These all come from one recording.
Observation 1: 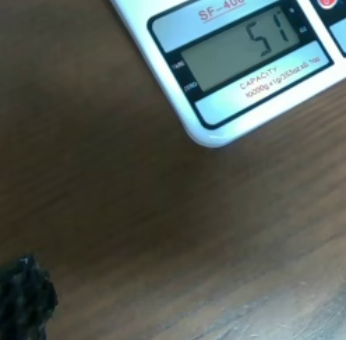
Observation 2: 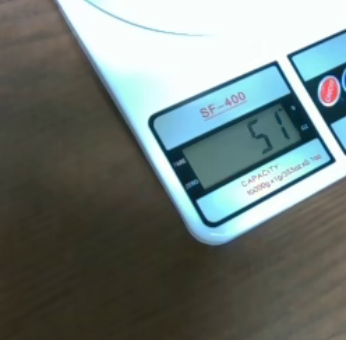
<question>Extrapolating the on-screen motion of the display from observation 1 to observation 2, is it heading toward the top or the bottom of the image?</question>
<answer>the bottom</answer>
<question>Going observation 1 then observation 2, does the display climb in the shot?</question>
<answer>no</answer>
